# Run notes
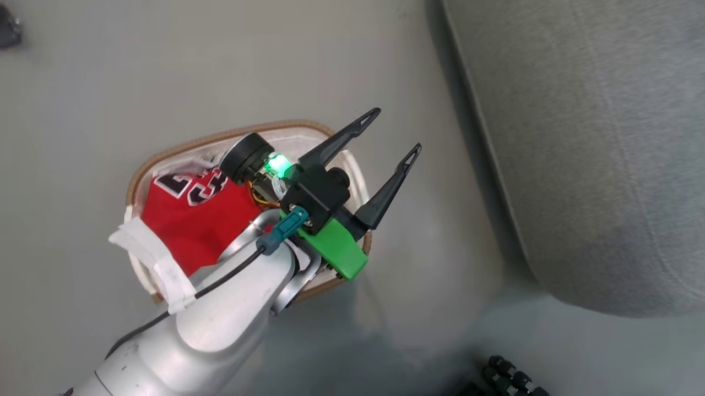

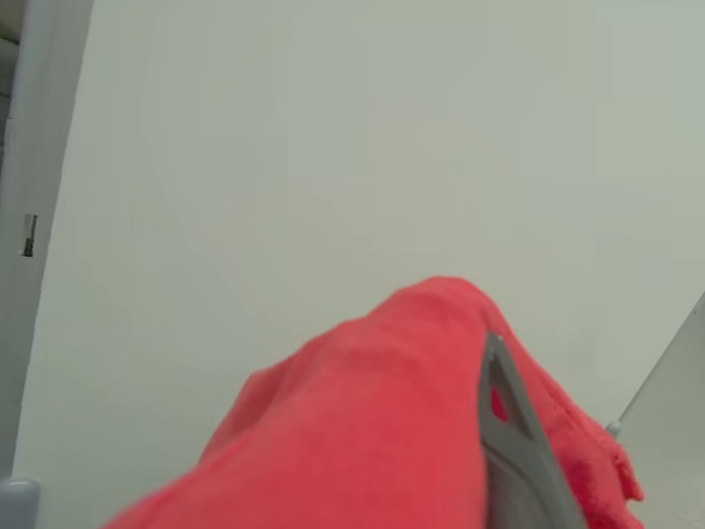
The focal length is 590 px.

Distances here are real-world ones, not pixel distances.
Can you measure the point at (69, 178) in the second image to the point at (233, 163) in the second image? It comes to 120 millimeters.
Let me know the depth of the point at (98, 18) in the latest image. The point at (98, 18) in the latest image sits about 439 millimeters away.
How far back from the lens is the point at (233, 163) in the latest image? It's about 518 millimeters away.
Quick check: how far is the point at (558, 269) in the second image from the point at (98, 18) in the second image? Best guess: 545 millimeters.
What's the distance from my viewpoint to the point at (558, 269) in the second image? It's about 731 millimeters away.
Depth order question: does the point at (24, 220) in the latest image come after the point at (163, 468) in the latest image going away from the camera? No
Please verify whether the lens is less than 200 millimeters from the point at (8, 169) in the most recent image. No
